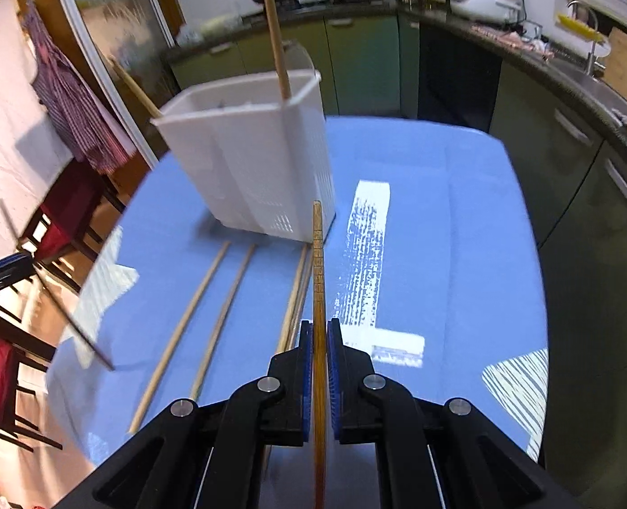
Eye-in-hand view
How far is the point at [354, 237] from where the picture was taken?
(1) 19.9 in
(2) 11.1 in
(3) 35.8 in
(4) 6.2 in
2
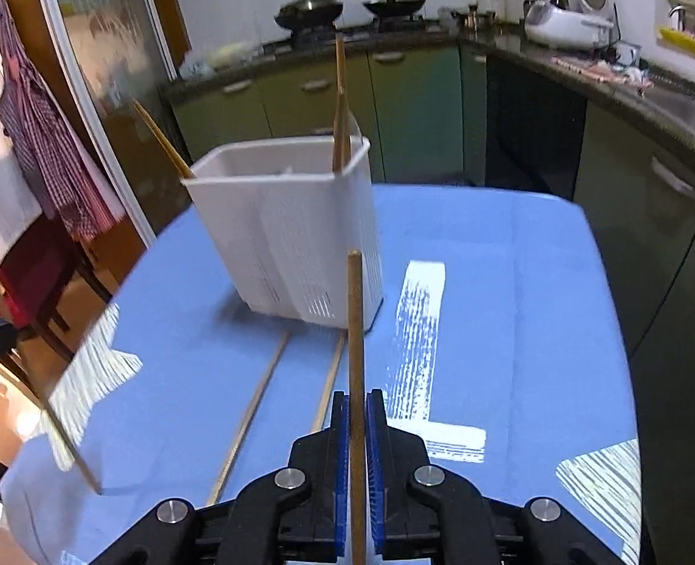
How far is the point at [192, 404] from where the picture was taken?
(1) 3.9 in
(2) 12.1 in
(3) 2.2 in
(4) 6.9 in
2
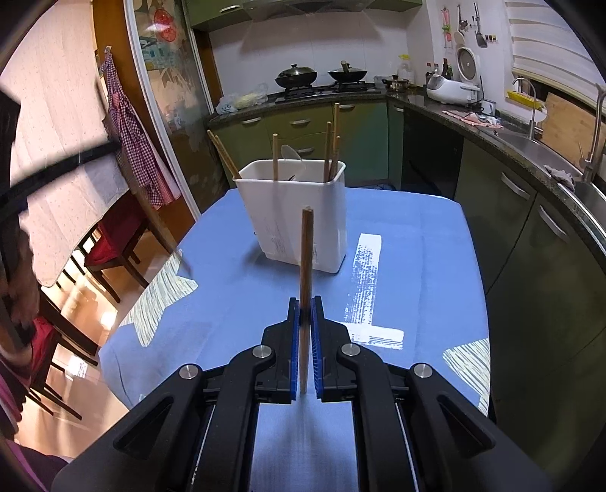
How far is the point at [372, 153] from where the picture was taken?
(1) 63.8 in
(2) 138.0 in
1
